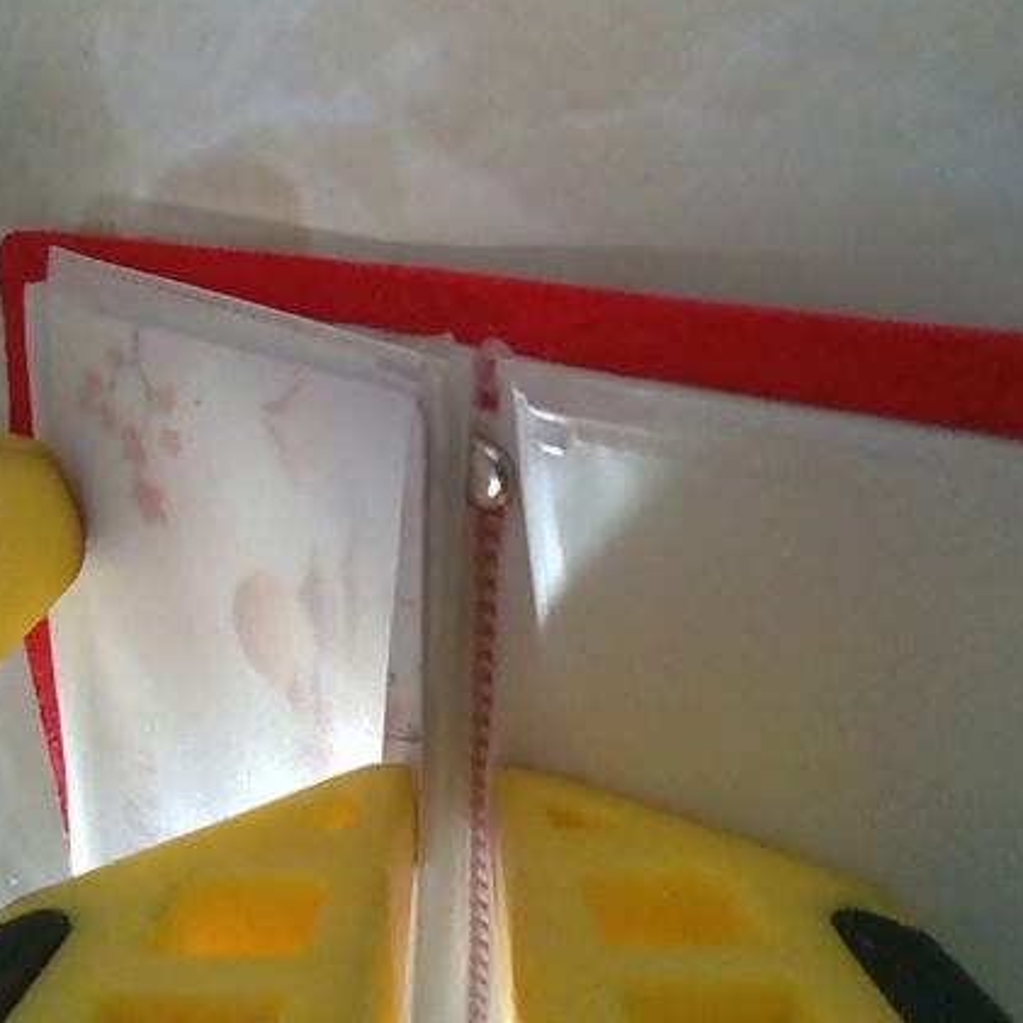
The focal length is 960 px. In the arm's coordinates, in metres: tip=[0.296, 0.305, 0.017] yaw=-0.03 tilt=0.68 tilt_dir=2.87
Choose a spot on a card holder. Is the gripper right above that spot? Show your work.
Card holder: pixel (839, 355)
Spot straight below the gripper: (456, 811)
Error right in the picture ≈ 0.030 m
Error up in the picture ≈ 0.049 m
Picture right, in the arm's axes = (cos(yaw), sin(yaw)) = (cos(-0.03), sin(-0.03)) = (1.000, -0.030)
Picture up, in the arm's axes = (-sin(yaw), cos(yaw)) = (0.030, 1.000)
Move = error right × picture right + error up × picture up = 0.030 × (1.000, -0.030) + 0.049 × (0.030, 1.000) = (0.031, 0.048) m
Goal = tip + move = (0.296, 0.305) + (0.031, 0.048) = (0.327, 0.353) m
Length of the move = √(0.031² + 0.048²) = 0.057 m
Lined up (within 0.02 m)? 0.057 ≥ 0.02, so no
